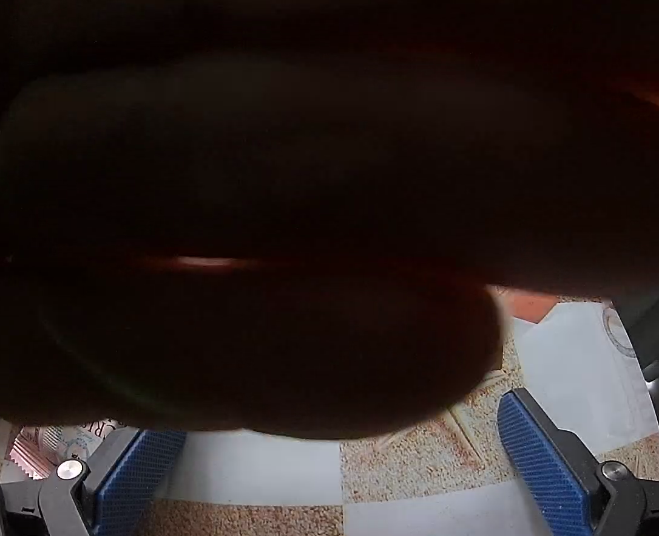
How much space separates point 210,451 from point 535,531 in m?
0.10

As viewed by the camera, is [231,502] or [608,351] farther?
[608,351]

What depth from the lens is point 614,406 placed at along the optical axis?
102 millimetres

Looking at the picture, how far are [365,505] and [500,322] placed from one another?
0.257 feet

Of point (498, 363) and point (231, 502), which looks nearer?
point (231, 502)

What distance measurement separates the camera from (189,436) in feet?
0.34

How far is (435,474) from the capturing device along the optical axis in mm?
96

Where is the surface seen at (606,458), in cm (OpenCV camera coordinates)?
(9.5, 6.5, 9.0)

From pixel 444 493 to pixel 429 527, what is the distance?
0.01 metres

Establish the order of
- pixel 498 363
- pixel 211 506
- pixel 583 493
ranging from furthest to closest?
pixel 498 363, pixel 211 506, pixel 583 493

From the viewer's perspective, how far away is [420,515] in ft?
0.29

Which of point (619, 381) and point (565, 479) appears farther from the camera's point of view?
point (619, 381)

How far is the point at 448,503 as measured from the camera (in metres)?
0.09

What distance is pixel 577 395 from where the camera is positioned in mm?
107

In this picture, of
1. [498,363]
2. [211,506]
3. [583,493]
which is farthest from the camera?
[498,363]

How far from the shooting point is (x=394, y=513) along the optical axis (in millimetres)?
89

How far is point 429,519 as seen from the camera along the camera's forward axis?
8.7cm

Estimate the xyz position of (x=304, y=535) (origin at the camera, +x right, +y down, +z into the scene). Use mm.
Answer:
(-8, 75, 86)

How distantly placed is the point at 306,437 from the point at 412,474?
0.111ft

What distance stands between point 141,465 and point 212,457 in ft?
0.08

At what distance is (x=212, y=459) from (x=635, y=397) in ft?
0.51

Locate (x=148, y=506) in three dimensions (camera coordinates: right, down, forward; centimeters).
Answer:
(-5.6, 7.2, 8.8)

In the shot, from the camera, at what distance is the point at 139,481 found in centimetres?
7.7
